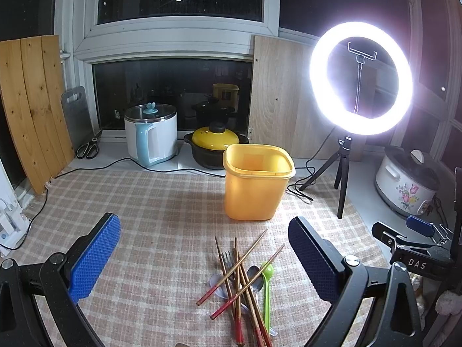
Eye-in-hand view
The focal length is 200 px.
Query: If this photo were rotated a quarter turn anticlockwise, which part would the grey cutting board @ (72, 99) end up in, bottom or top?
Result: Bottom
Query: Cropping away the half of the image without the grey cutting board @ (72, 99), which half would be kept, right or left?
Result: Left
